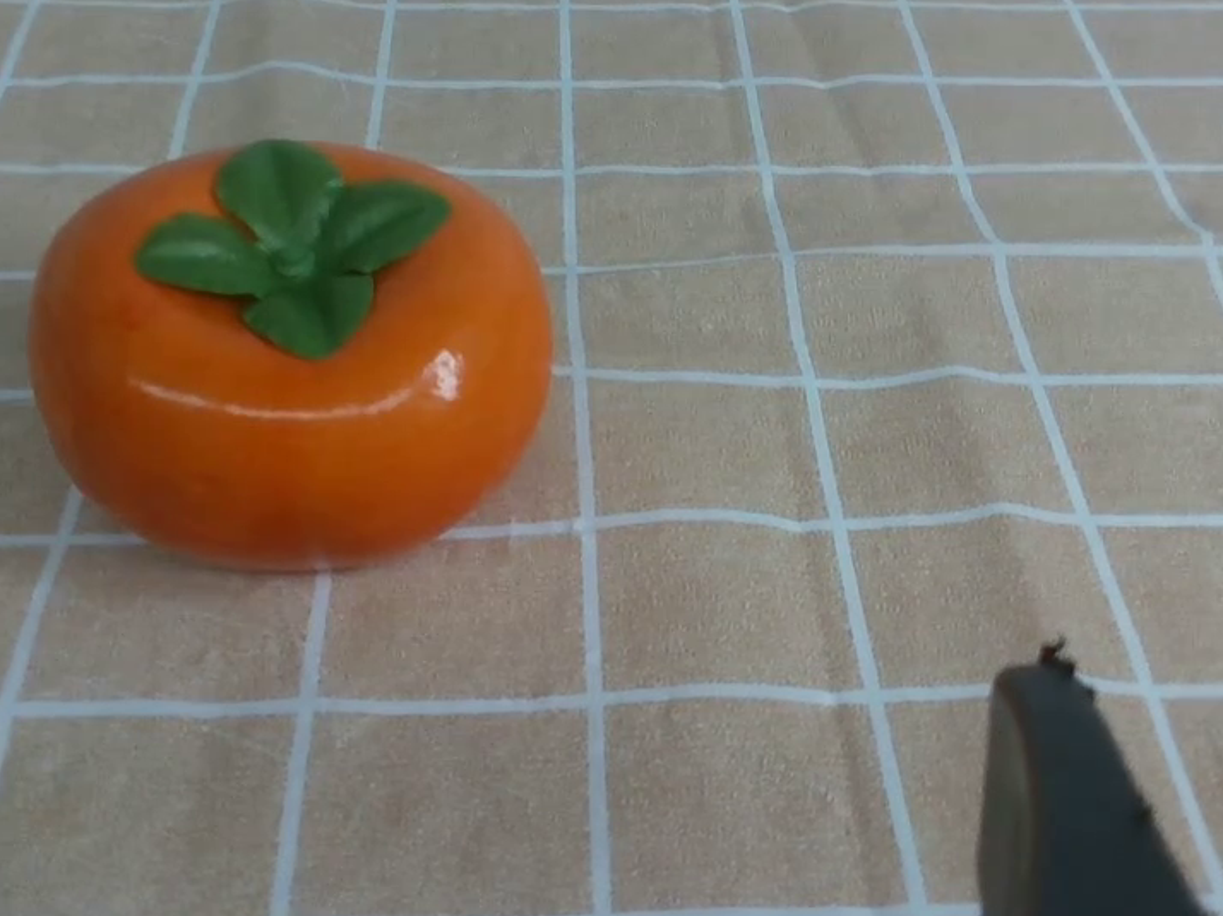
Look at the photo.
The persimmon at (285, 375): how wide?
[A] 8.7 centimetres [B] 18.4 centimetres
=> A
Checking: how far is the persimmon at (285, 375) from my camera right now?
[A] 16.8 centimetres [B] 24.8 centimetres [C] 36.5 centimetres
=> B
